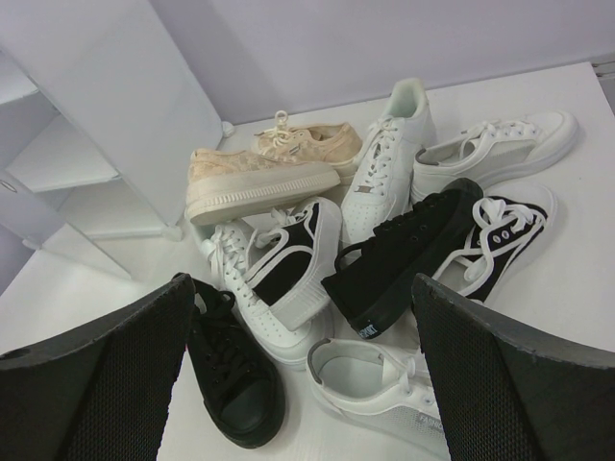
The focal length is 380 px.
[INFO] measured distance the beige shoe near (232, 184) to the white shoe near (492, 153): 33.1 centimeters
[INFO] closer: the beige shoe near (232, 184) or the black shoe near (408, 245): The black shoe
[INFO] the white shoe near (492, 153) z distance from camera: 47.6 centimeters
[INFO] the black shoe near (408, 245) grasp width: 7.2 centimeters
